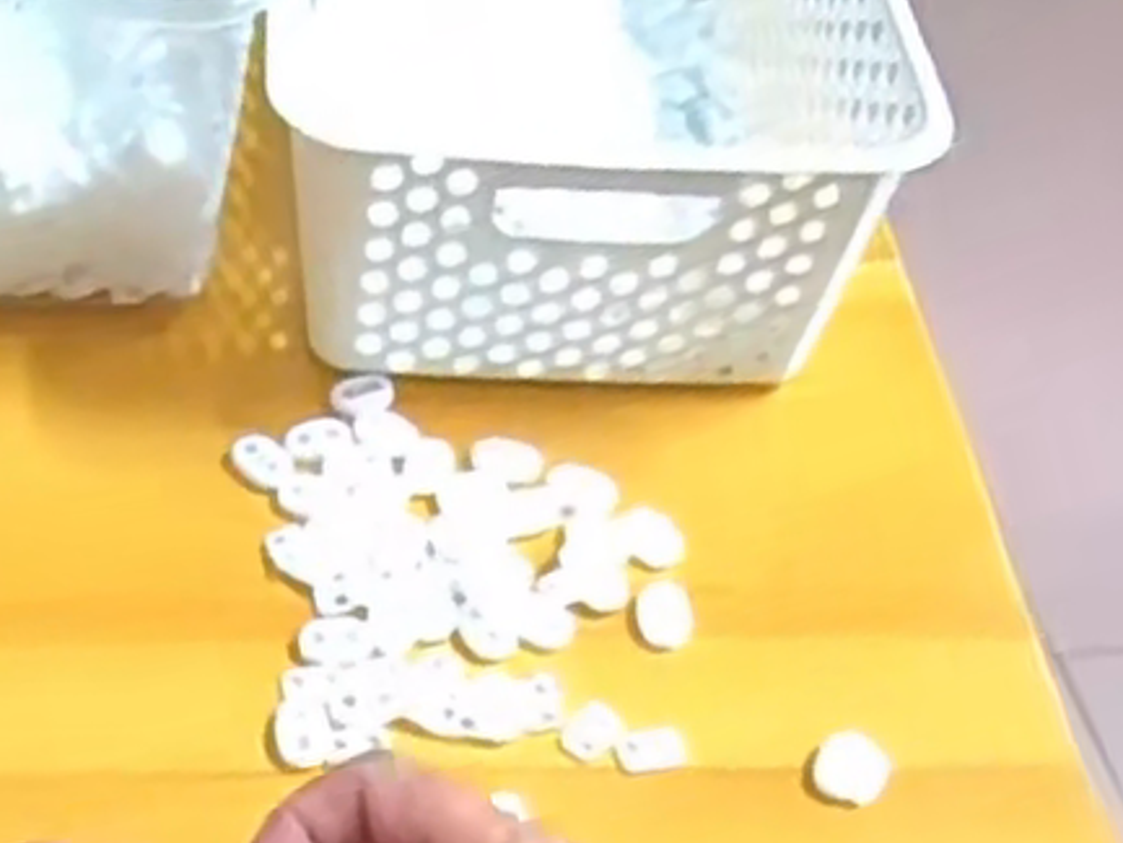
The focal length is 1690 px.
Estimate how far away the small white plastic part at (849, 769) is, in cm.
50.2
